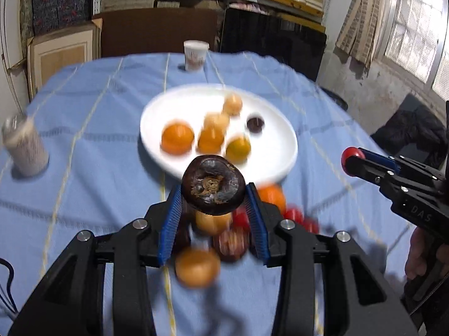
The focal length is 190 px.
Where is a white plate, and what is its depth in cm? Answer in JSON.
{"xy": [273, 153], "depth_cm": 30.3}
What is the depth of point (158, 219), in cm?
8.2
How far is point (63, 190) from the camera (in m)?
0.200
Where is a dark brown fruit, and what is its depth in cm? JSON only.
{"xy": [213, 185], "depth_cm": 11.1}
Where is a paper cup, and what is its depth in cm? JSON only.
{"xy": [196, 50], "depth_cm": 48.0}
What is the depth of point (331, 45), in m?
1.381
